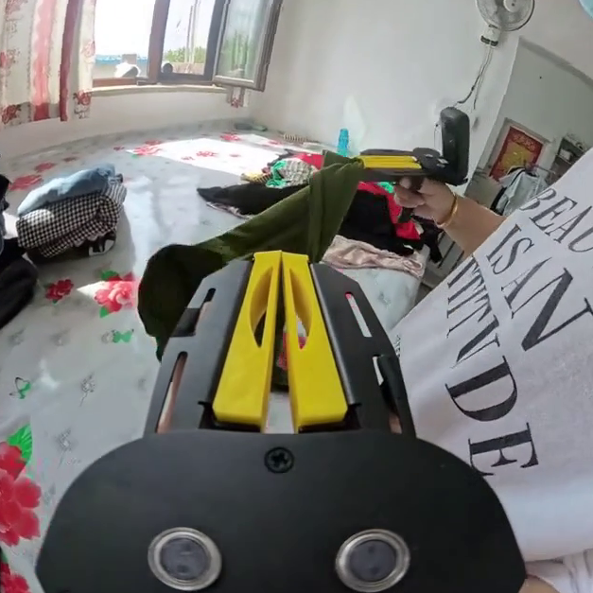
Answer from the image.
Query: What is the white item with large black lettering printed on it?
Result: It is a shirt that a person is wearing.
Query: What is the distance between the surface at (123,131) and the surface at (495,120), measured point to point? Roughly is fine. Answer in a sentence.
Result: That's roughly 2.7 m.
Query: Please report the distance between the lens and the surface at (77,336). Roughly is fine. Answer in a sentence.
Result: I'd estimate 0.4 m.
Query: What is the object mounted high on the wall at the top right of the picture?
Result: It is a fan.
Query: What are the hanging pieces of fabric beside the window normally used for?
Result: Blocking light and giving privacy
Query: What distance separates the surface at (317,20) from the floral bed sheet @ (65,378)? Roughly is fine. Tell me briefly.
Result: Looks like 2.6 m.
